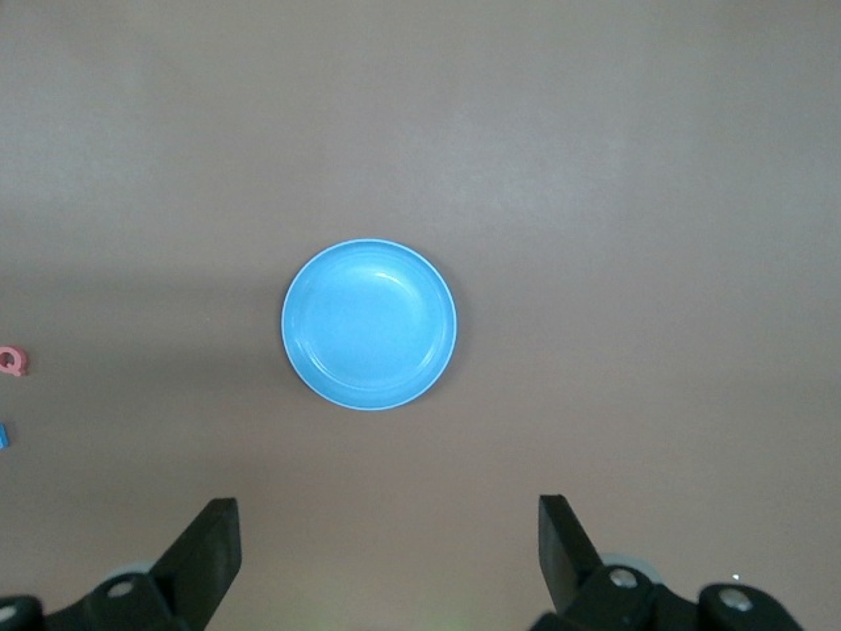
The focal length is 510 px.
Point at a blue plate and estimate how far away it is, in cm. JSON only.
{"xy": [369, 308], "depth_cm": 58.7}
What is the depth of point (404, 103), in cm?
55.3
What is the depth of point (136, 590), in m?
0.102
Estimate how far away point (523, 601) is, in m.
0.668
